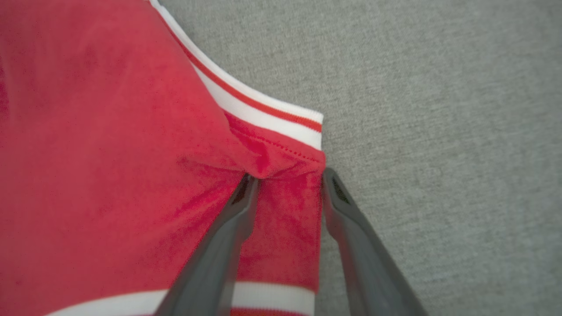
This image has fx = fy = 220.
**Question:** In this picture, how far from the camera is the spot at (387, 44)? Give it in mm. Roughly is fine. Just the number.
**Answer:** 106

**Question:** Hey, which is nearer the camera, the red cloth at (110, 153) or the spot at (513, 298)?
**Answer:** spot at (513, 298)

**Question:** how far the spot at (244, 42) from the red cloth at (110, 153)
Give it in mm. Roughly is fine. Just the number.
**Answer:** 91

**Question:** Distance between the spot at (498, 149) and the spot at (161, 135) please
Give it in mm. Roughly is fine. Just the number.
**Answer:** 151

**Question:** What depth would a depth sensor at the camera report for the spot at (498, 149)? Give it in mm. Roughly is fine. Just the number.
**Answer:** 90

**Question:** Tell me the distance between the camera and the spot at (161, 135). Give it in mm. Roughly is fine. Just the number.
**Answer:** 103

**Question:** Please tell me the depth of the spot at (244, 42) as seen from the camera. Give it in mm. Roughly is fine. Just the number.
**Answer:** 117

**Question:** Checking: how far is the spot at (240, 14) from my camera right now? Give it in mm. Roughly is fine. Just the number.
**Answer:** 122

